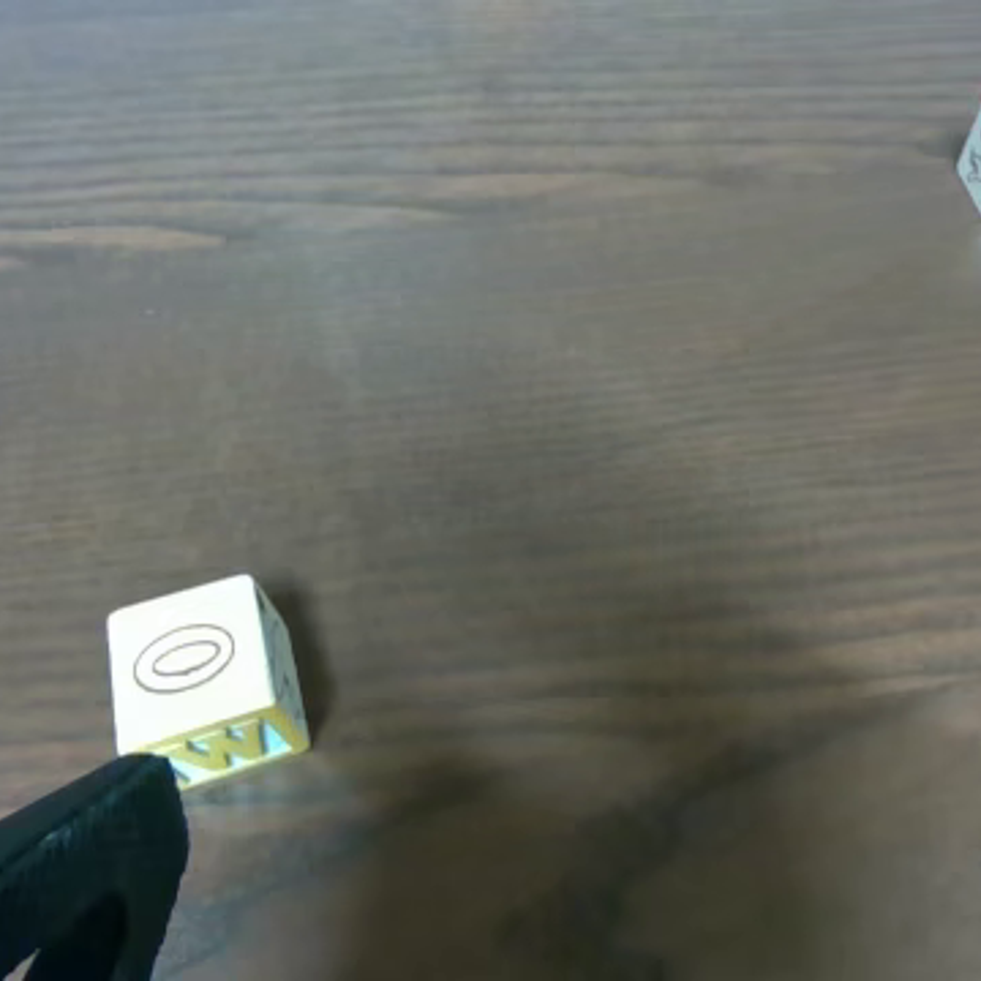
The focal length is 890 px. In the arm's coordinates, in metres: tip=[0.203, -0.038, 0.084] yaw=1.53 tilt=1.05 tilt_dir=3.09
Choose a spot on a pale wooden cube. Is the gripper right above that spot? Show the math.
Pale wooden cube: at (205, 671)
Spot straight below the gripper: (565, 933)
Error right in the image ≈ -0.070 m
Error up in the image ≈ 0.041 m
Image right, in the arm's axes = (cos(yaw), sin(yaw)) = (cos(1.53), sin(1.53)) = (0.041, 0.999)
Image up, in the arm's axes = (-sin(yaw), cos(yaw)) = (-0.999, 0.041)
Move = error right × image right + error up × image up = -0.070 × (0.041, 0.999) + 0.041 × (-0.999, 0.041) = (-0.044, -0.068) m
Goal = tip + move = (0.203, -0.038) + (-0.044, -0.068) = (0.159, -0.106) m
Length of the move = √((-0.044)² + (-0.068)²) = 0.081 m
Lined up (within 0.02 m)? 0.081 ≥ 0.02, so no
